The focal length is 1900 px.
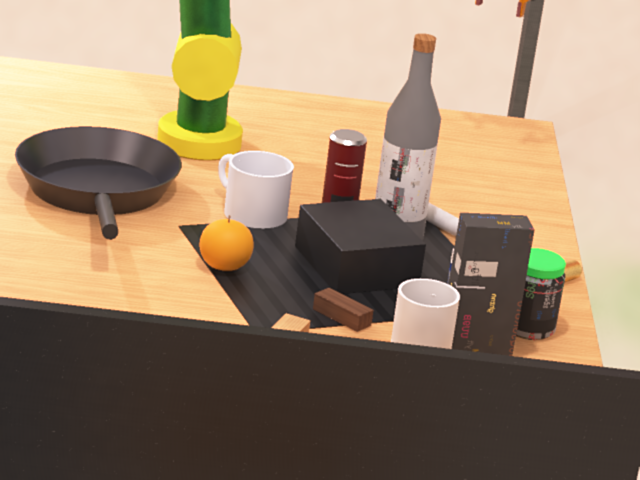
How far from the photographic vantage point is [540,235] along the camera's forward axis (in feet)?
9.117

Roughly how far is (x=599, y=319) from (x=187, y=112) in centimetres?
169.8

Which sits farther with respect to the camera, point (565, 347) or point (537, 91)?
point (537, 91)

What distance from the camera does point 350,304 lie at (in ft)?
8.045

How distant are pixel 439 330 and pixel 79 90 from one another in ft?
3.345

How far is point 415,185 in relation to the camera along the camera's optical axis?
2643 mm

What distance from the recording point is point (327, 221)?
2.576 m

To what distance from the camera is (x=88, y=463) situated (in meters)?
2.201

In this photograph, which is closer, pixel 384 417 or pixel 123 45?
pixel 384 417

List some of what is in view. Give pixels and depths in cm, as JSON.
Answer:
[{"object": "box", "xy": [490, 280], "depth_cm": 236.3}, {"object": "mug", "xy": [257, 188], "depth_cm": 266.0}]

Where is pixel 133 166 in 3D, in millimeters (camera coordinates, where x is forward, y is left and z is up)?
(2828, 277, 109)

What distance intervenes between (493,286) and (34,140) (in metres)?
0.786

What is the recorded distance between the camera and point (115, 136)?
284.2 cm

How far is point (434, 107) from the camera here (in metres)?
2.615

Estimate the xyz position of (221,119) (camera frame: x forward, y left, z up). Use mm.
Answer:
(2901, 150, 184)

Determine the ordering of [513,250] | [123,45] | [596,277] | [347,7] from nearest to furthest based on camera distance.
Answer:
[513,250] < [596,277] < [123,45] < [347,7]

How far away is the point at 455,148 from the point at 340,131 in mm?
402

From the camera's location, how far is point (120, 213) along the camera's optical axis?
268.0 centimetres
